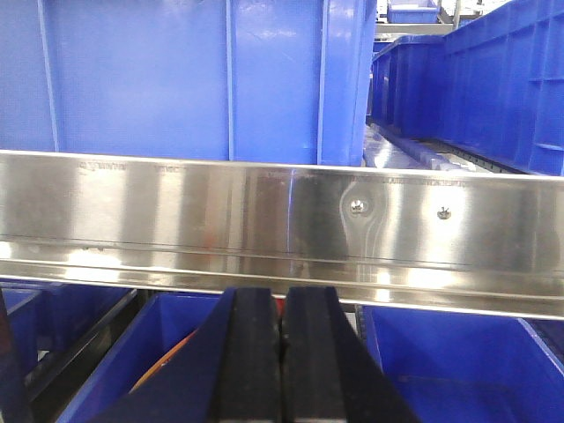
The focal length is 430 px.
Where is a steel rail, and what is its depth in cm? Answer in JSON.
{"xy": [282, 228], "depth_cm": 30.2}
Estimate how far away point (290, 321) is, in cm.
9.4
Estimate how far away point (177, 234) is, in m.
0.31
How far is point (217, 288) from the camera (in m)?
0.32
